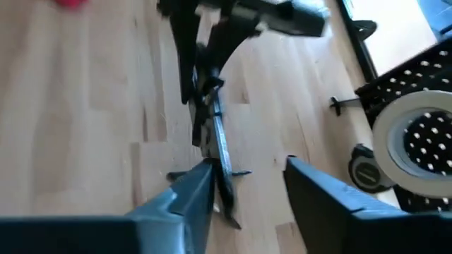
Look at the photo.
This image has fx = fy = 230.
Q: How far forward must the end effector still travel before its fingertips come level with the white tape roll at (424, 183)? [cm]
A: 12.0 cm
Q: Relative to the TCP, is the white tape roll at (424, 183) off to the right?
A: yep
